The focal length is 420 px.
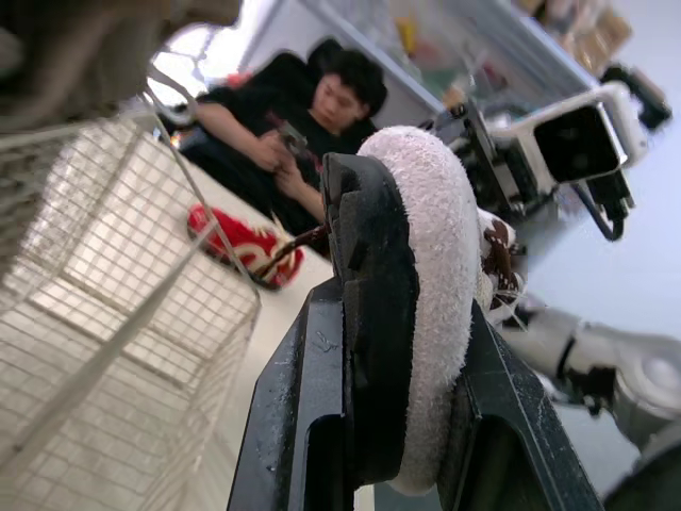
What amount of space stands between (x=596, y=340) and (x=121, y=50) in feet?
1.33

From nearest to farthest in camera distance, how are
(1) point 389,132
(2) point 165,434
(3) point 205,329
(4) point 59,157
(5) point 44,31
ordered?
(1) point 389,132 → (5) point 44,31 → (4) point 59,157 → (2) point 165,434 → (3) point 205,329

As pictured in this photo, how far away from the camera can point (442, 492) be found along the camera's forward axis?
0.217 ft

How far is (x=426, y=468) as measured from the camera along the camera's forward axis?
0.216ft

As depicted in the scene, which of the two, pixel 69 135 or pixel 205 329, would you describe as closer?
pixel 69 135

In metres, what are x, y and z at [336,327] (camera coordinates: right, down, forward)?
(-0.001, 0.012, 0.071)

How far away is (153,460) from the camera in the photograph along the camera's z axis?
295 mm

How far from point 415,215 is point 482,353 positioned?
0.02m

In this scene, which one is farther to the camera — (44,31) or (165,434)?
(165,434)

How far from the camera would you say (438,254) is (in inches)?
2.51

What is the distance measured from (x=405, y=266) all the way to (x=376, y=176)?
0.059 ft

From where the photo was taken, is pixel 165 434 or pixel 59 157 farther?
pixel 165 434

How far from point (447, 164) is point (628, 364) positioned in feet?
1.18

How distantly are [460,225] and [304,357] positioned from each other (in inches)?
1.25

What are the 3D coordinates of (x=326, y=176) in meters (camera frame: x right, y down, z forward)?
(-0.004, -0.018, 0.096)

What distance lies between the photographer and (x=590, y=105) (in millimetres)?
221

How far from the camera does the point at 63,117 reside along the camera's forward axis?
195 mm

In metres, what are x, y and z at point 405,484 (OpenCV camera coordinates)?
(0.010, 0.038, 0.067)

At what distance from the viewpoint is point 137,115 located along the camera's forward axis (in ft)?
0.81

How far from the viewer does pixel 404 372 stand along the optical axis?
0.207 ft

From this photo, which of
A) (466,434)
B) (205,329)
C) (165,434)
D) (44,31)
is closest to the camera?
(466,434)

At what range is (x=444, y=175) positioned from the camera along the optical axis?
0.07 meters
